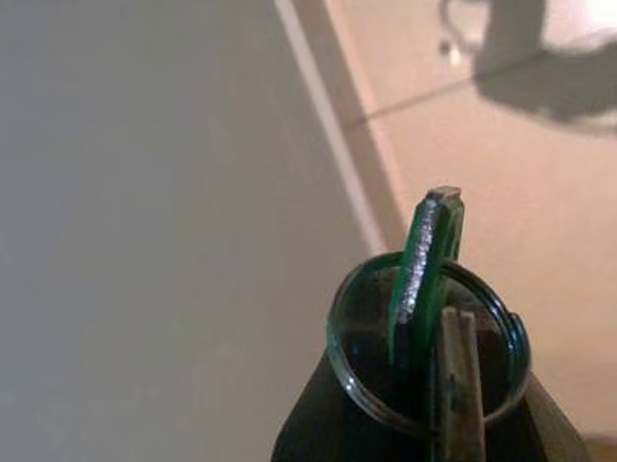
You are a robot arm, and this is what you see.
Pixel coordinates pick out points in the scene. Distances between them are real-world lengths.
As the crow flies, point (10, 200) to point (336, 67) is 47.3 cm.
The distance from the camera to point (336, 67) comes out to 74.3 cm.
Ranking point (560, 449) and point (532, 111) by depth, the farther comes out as point (532, 111).
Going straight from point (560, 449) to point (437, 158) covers 71.3 cm.
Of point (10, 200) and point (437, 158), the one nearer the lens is point (10, 200).
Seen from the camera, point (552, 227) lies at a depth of 72.1 cm.
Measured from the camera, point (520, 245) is 74.8 cm away.
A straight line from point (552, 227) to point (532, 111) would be 15.1 cm long.
